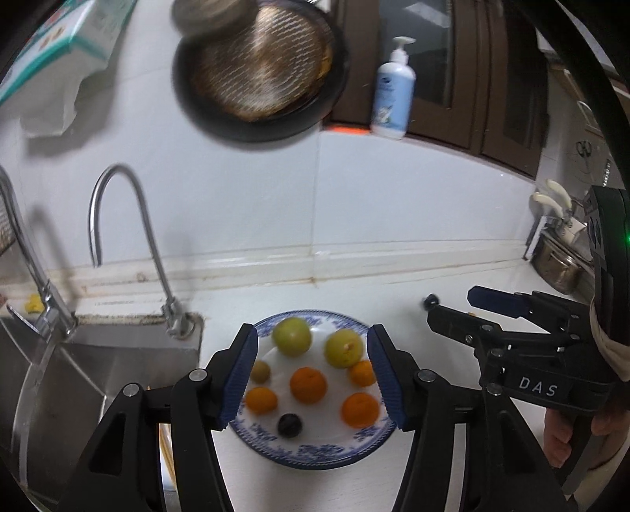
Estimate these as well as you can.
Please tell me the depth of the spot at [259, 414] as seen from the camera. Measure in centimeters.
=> Looks like 21.6 cm.
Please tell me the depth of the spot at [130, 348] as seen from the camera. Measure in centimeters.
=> Looks like 28.0 cm.
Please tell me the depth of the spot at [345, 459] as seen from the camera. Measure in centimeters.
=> Looks like 17.5 cm.
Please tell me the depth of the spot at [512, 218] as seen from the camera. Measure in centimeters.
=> Looks like 47.8 cm.
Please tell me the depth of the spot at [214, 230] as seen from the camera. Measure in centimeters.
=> Looks like 34.8 cm.
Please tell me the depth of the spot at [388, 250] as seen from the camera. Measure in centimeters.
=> Looks like 44.1 cm.
